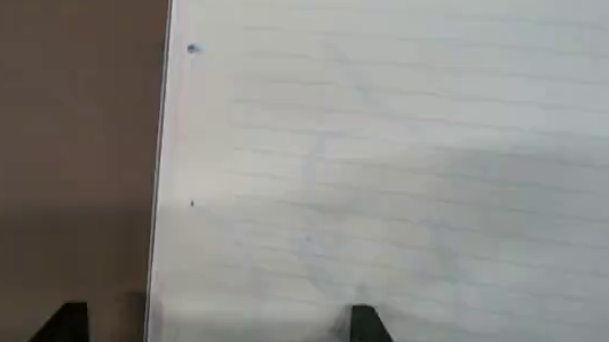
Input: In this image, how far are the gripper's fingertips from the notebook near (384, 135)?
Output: 8.2 cm, roughly.
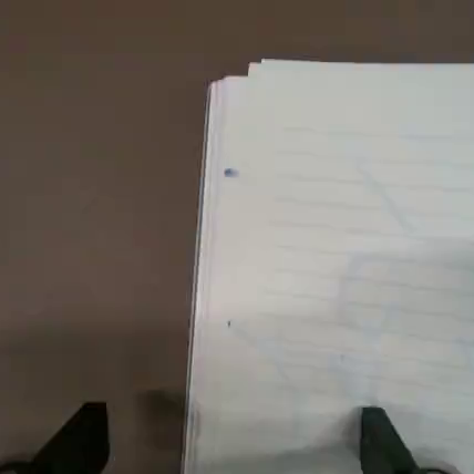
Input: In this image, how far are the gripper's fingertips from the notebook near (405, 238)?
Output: 8.5 cm, roughly.
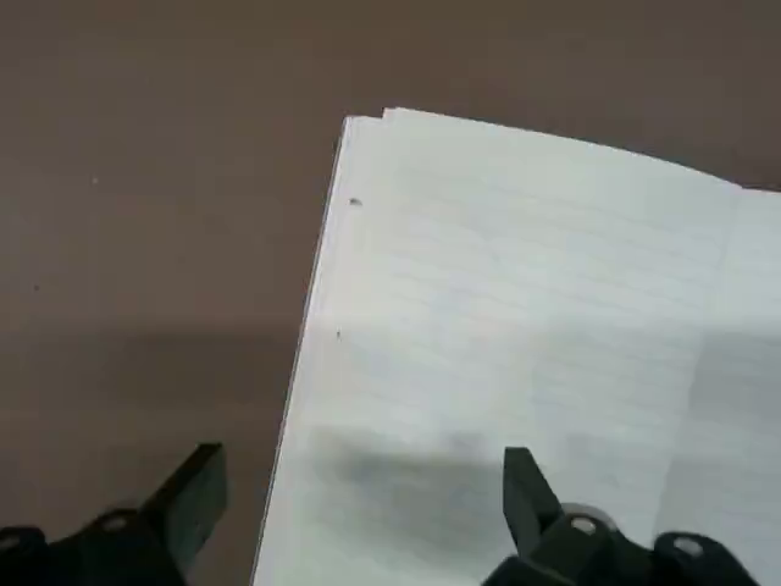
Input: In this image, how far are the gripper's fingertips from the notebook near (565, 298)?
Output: 9.4 cm, roughly.
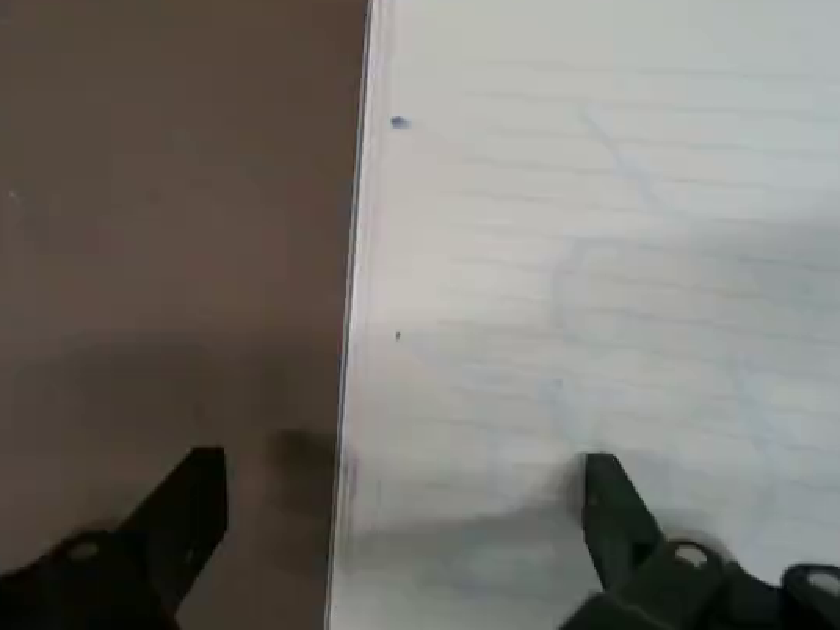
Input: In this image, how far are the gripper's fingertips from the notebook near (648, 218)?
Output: 8.5 cm, roughly.
